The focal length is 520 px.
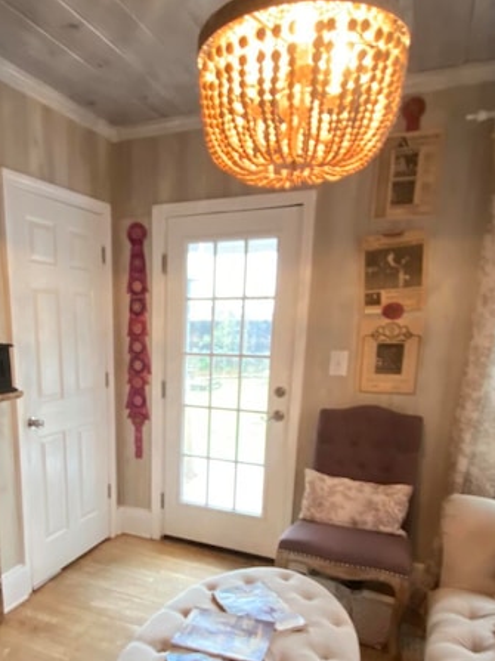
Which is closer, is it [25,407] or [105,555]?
[25,407]

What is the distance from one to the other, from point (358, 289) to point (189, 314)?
3.07 feet

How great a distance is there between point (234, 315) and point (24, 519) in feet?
5.21

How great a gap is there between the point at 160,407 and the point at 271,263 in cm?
105

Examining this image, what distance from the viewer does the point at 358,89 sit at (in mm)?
1176

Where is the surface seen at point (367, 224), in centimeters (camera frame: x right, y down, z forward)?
(55, -47, 282)

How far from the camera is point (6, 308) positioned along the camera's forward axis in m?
2.37

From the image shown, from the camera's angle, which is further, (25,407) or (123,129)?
(123,129)

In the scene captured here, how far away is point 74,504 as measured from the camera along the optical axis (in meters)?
2.82

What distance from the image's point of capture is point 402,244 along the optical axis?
2749mm

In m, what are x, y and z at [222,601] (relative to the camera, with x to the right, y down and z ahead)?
(-0.08, 0.91, 1.63)

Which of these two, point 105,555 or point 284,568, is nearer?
point 284,568

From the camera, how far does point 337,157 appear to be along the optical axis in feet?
4.26

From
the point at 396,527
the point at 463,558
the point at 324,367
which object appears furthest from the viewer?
the point at 324,367

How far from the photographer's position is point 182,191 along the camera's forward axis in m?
3.13

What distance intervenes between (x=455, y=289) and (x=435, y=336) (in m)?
0.22

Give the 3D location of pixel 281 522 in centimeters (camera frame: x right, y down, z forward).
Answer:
(20, 111, 291)

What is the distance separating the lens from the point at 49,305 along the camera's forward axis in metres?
2.67

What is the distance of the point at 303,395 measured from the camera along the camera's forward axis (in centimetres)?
289

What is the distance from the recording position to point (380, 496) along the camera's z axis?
2.46 meters

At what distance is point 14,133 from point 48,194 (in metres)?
0.30

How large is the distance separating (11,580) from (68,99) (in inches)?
95.7

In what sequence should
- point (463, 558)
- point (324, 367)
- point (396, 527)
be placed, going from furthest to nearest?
1. point (324, 367)
2. point (396, 527)
3. point (463, 558)
